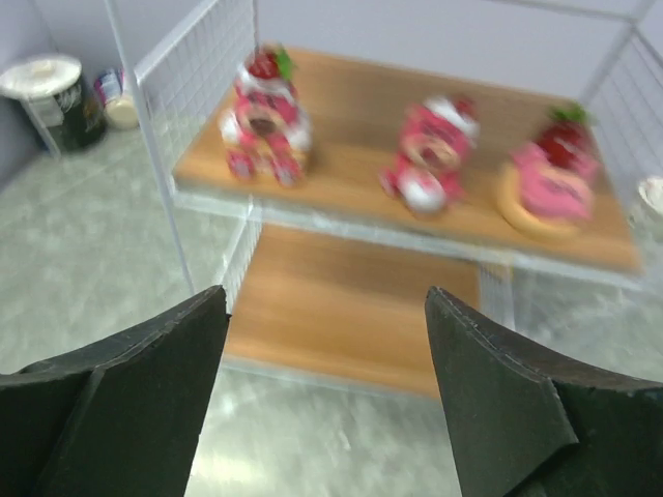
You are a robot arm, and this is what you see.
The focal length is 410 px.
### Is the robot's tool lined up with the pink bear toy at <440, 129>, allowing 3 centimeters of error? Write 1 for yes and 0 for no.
0

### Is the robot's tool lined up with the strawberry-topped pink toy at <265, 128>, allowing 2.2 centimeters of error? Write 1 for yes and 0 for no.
0

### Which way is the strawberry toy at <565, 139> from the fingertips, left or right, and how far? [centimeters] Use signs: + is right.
+13.3

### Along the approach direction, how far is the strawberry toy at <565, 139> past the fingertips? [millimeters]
114

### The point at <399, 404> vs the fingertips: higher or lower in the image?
lower

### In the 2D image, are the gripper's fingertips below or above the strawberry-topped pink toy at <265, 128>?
below

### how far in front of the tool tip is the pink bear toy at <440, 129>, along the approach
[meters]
0.107

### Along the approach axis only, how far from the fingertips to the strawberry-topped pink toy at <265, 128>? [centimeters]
11.9

